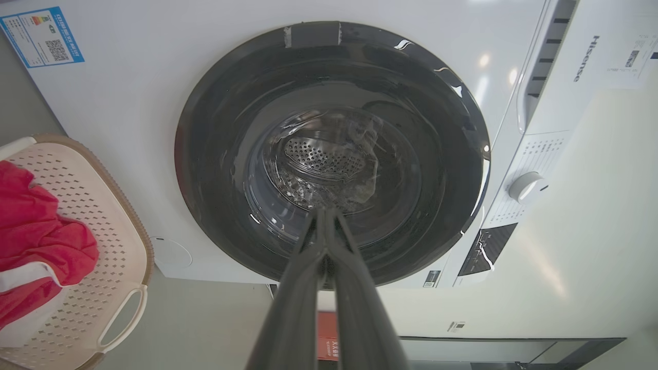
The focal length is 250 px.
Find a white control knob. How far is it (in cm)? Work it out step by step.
Location: (531, 184)
Edge pixels: (515, 199), (539, 175)
Size in the image = √((539 - 515)² + (199 - 175)²) = 34 px
Actual size ≈ 5.9 cm
Depth = focal length · actual size / size in the image = 250 · 5.9 / 34 = 43.4 cm
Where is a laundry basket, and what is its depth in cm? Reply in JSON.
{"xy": [65, 347], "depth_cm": 36.2}
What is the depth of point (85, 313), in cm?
40.9
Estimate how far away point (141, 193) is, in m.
0.510
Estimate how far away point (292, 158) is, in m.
0.484
